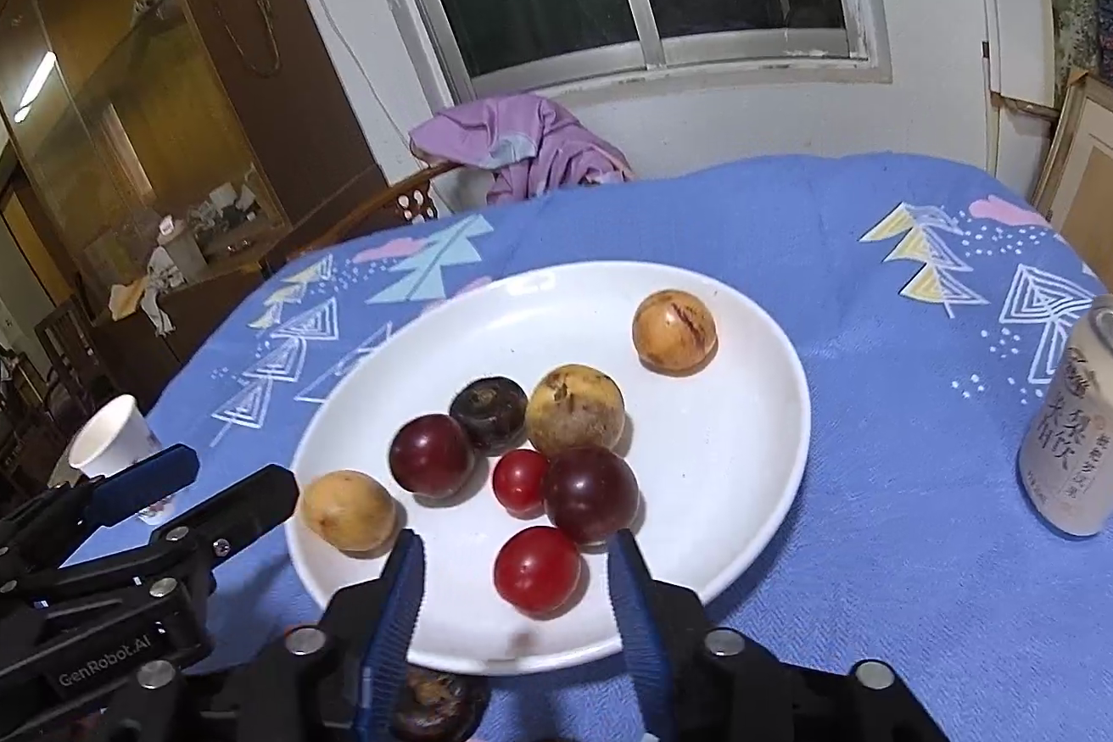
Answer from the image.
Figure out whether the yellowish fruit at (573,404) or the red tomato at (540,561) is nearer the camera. the red tomato
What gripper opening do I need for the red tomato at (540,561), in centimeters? approx. 3 cm
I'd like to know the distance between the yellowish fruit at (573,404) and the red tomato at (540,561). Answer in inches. approx. 3 in
